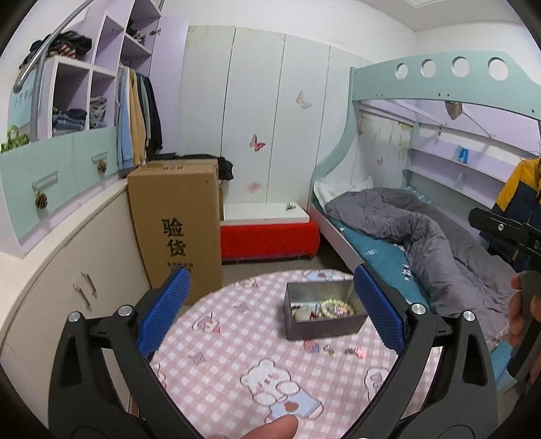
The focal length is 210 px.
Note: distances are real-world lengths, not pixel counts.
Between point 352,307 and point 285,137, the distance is 4.7 ft.
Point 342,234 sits 4.3 ft from the camera.
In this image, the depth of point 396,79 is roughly 3.2 ft.
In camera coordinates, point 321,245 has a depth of 5.9 ft.
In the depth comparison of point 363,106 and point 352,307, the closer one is point 352,307.
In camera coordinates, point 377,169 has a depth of 6.1 ft.
